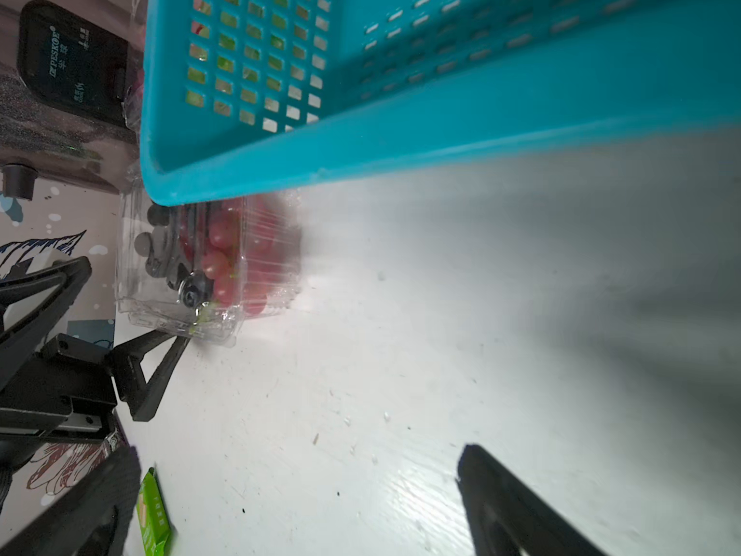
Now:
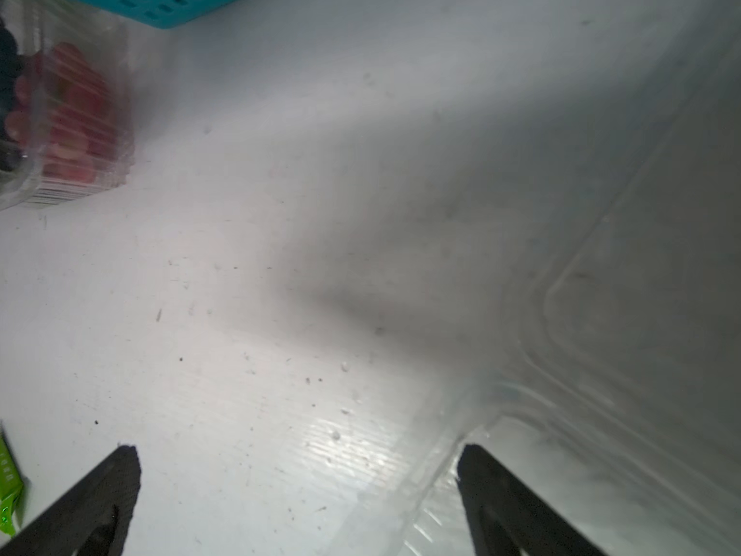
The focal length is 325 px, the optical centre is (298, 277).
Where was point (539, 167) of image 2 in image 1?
out of view
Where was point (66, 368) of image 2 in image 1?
[218, 447]
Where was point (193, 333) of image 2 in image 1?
[352, 473]
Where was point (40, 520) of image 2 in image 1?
on the gripper
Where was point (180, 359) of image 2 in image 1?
[336, 492]
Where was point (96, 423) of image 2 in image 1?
[243, 511]
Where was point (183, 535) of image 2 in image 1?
out of view
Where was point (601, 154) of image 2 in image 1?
out of view
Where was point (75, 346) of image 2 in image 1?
[228, 432]
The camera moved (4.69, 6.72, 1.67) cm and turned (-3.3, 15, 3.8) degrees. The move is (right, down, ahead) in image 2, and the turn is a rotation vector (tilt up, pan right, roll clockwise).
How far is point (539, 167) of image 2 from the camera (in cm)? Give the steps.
In image 1: out of view, so can't triangulate
Estimated depth ≈ 10.5 cm
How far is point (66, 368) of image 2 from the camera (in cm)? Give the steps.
In image 1: (218, 447)
Lens distortion: small, but non-square pixels can throw off triangulation
Estimated depth ≈ 25.8 cm
